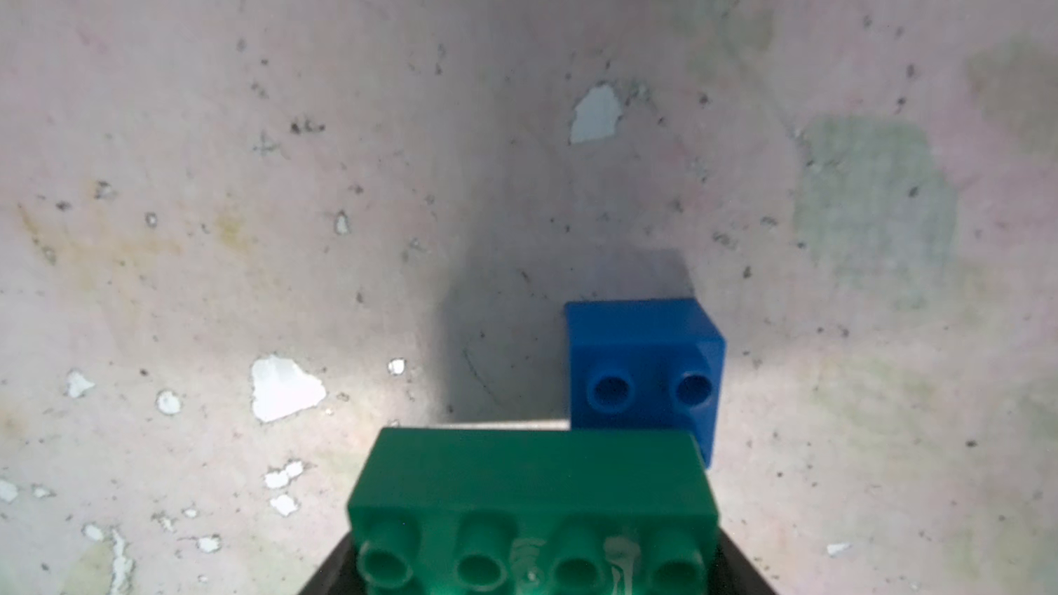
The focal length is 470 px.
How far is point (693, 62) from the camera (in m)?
0.094
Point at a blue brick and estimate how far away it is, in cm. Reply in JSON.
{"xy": [643, 375], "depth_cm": 9.6}
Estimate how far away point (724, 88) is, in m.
0.096
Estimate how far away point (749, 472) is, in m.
0.130
